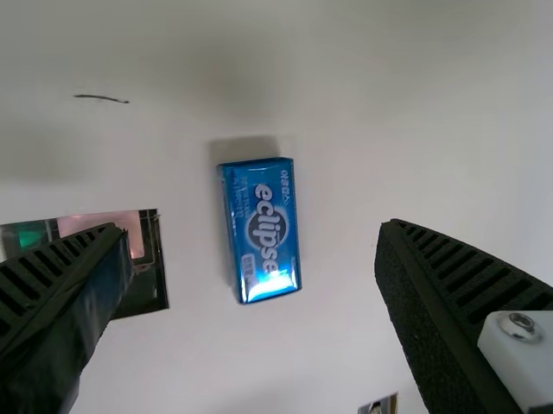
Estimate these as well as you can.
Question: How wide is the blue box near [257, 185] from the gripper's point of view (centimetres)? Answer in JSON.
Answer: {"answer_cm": 3.7}

